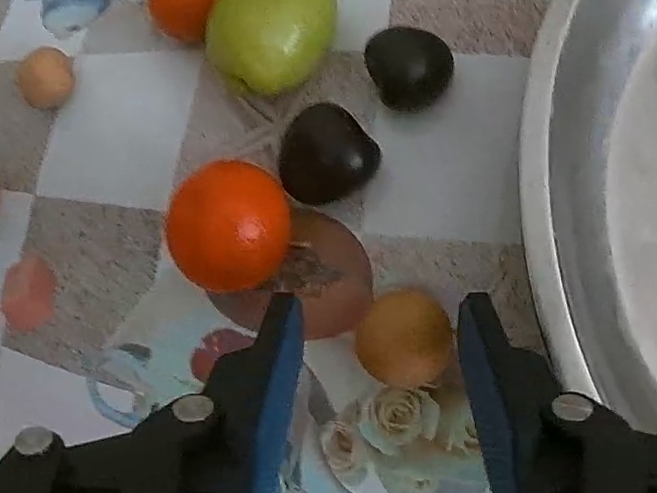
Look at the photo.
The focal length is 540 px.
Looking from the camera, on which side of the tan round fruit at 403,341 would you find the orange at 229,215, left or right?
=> left
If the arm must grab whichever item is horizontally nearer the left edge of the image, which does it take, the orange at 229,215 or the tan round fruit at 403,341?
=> the orange
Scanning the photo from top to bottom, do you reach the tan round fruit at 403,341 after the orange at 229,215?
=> yes
